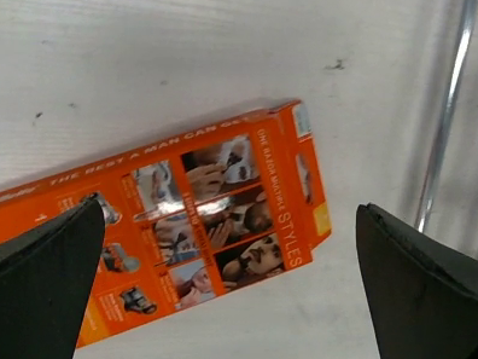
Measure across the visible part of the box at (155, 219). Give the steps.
True span: about 10.1 cm
Endpoints: (132, 148), (184, 307)
Span in pixels = sqrt((184 - 132)^2 + (307 - 148)^2) = 167 px
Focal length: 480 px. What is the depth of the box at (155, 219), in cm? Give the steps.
Distance from the camera = focal length * true span / span in pixels = 480 * 10.1 / 167 = 29.0 cm
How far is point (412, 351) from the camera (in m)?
0.100
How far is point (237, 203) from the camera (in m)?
0.278
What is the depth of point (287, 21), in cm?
28.0
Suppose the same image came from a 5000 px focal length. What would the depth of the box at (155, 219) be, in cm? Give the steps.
Distance from the camera = focal length * true span / span in pixels = 5000 * 10.1 / 167 = 302.4 cm
